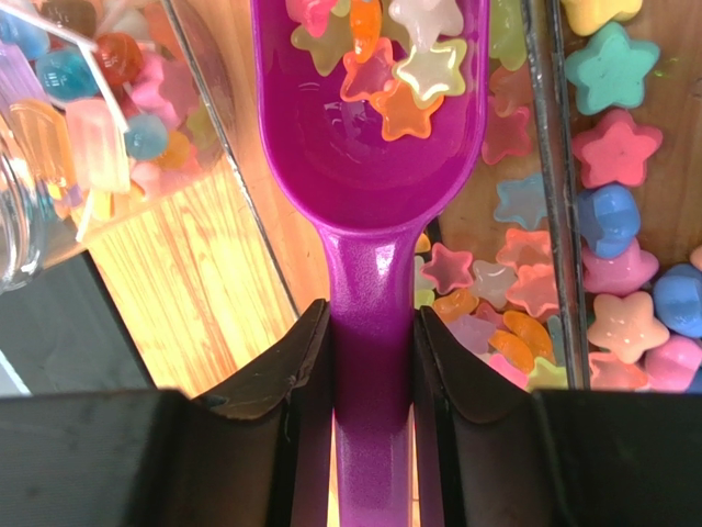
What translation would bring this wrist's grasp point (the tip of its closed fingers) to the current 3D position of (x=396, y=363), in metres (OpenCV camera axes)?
(0.004, 0.009, -0.030)

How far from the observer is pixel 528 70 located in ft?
0.45

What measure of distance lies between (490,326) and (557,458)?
0.483ft

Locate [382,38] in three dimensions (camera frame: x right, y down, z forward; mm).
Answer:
(8, -55, 114)

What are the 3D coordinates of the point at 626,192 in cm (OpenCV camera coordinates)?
(8.6, -2.2, 14.2)

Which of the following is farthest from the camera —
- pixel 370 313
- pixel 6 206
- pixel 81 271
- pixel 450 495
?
pixel 81 271

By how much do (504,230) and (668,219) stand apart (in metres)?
0.05

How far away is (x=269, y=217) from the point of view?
209mm

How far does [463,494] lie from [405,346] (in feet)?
0.20

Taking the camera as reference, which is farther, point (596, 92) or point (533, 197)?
point (533, 197)

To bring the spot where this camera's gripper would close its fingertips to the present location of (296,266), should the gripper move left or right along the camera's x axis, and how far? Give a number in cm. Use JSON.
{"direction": "left", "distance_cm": 3.2}

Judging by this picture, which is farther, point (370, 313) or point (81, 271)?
point (81, 271)

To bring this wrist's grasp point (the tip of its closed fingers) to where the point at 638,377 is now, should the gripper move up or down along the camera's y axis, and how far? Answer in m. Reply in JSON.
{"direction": "down", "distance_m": 0.023}

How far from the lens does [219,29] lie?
0.571 ft

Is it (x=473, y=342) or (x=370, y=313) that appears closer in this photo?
(x=370, y=313)

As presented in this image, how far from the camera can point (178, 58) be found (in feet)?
0.54

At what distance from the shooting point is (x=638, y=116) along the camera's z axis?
0.14 m

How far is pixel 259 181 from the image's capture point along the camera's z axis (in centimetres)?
20.2

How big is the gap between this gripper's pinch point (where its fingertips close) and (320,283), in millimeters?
72

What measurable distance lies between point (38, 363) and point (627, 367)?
0.36m

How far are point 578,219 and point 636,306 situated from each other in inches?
1.41

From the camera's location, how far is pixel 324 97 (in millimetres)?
120

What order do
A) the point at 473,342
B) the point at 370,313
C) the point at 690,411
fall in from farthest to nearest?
1. the point at 473,342
2. the point at 370,313
3. the point at 690,411

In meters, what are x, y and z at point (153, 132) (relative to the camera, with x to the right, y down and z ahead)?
(-0.064, -0.043, 0.158)

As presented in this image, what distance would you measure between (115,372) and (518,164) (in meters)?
0.28

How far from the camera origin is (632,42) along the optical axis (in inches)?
4.90

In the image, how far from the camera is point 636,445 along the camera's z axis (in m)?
0.03
